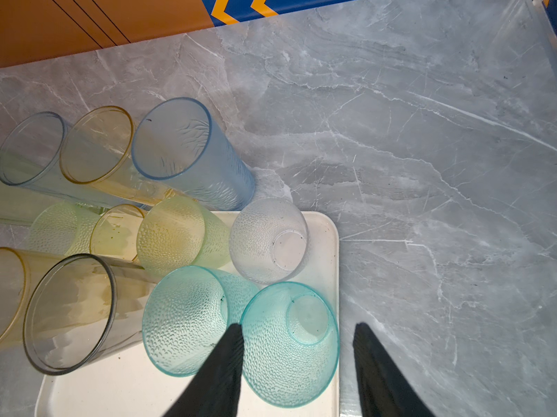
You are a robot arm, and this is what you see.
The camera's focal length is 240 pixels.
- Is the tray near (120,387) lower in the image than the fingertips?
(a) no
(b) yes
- b
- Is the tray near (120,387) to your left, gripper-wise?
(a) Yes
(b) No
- a
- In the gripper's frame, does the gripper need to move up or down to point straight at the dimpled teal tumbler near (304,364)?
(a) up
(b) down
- b
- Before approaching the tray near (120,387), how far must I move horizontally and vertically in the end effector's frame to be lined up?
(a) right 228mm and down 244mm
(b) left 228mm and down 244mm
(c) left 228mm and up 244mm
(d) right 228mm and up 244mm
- b
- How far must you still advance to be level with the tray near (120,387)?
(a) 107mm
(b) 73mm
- a
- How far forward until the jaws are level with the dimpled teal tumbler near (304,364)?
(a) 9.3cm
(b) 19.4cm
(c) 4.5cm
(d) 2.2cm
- c
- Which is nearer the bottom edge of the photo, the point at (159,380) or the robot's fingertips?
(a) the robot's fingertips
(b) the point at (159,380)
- b
